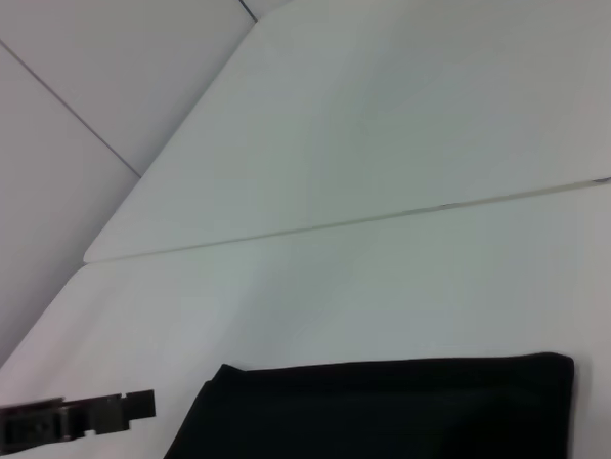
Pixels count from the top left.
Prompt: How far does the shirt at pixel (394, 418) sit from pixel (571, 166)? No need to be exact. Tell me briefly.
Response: Around 198 mm, point to point.

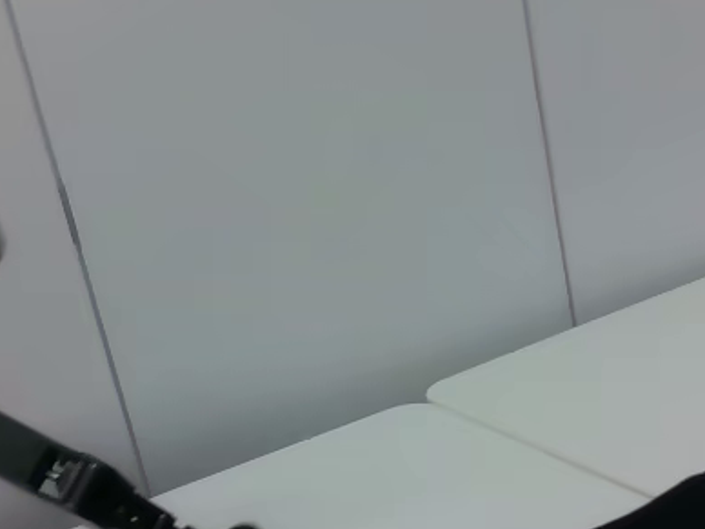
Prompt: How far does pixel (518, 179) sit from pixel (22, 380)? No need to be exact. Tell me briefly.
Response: Around 418 mm, point to point.

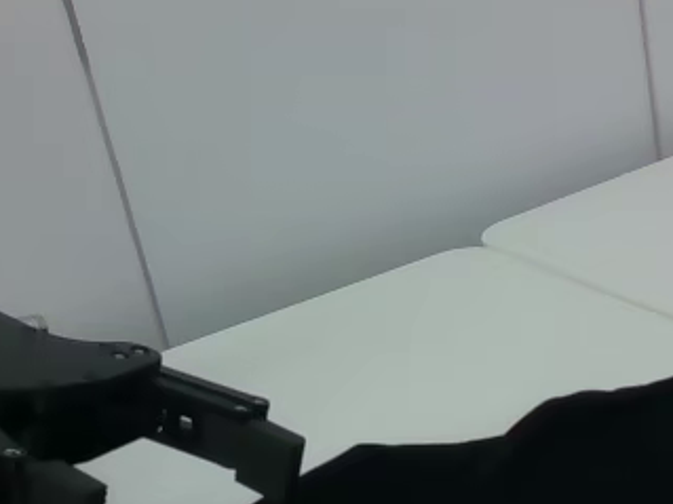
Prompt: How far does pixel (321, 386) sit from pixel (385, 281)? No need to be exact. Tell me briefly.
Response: Around 151 mm, point to point.

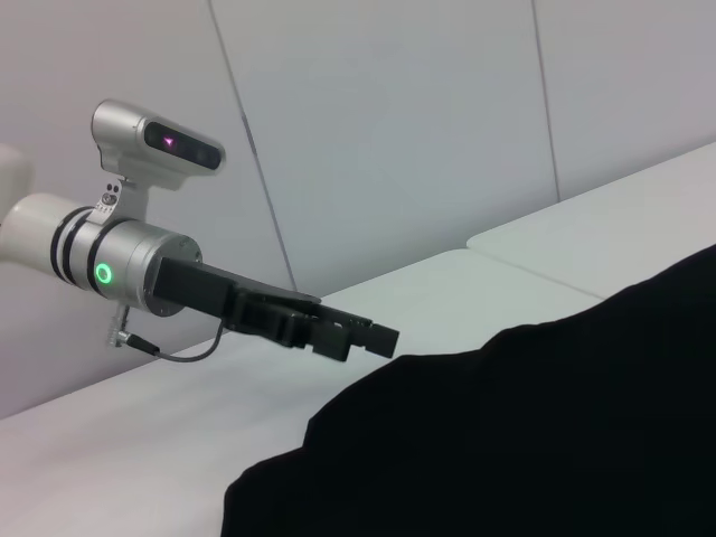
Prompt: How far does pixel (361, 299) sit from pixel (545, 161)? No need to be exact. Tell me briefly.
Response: Around 340 mm, point to point.

